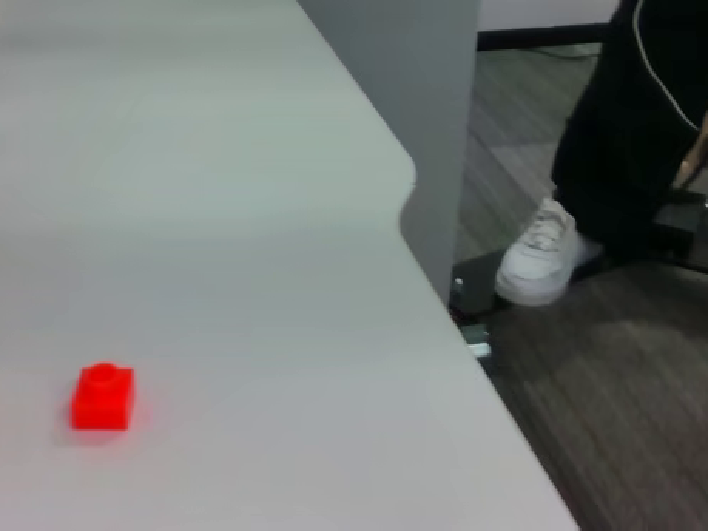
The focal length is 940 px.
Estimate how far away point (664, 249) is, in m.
1.453
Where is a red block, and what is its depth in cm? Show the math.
Position in the image: (105, 391)
Endpoints: (101, 427), (104, 363)
Apparent span = √((104 − 101)² + (427 − 363)²) = 64 px
Actual span ≈ 1.8 cm
Distance = focal length × actual span ÷ apparent span = 940 × 1.8 ÷ 64 = 26.4 cm
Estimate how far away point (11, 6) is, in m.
0.623
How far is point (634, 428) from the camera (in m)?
1.206
